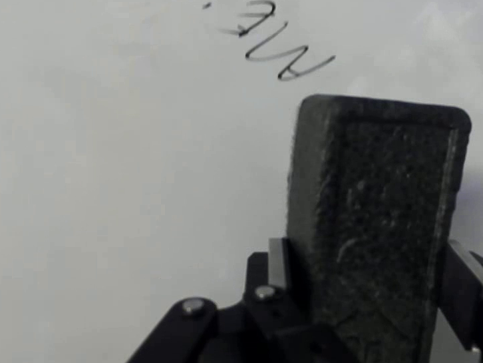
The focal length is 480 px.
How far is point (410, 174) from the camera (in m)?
0.143
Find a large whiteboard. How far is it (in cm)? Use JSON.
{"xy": [52, 170], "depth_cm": 18.9}
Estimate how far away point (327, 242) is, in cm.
14.2
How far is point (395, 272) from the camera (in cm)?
14.6
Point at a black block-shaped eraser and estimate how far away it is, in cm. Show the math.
Pixel: (385, 190)
Endpoints: (287, 217), (445, 241)
Apparent span = √((445 − 287)² + (241 − 217)²) = 160 px
Actual span ≈ 5.0 cm
Depth = focal length × actual span ÷ apparent span = 480 × 5.0 ÷ 160 = 15.0 cm
